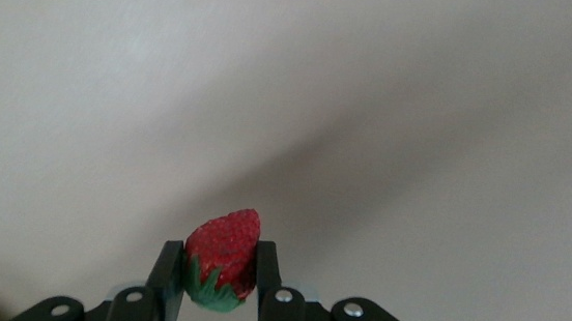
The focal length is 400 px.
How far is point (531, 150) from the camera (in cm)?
30.0
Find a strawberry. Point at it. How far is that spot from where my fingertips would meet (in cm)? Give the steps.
Where the fingertips would meet: pixel (218, 264), depth: about 16.4 cm
Strawberry: pixel (221, 249), depth: about 14.4 cm
Forward = object depth - fingertip depth = 14.4 - 16.4 = -2.0 cm
Right of the fingertips: about 0.2 cm
Down from the fingertips: about -1.4 cm
Total distance = sqrt(forward^2 + right^2 + down^2) = sqrt((-2.0)^2 + 0.2^2 + (-1.4)^2) = 2.4 cm
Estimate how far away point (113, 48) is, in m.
0.271
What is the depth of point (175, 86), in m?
0.277
